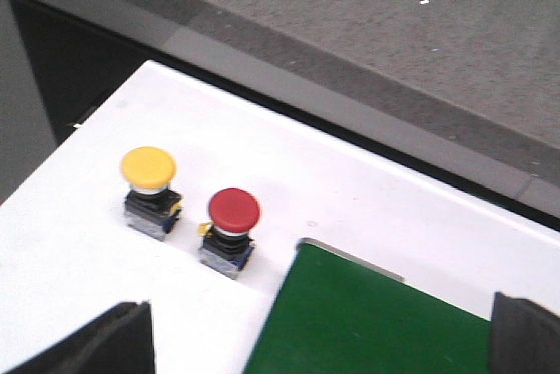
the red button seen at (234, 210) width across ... 3.6 centimeters
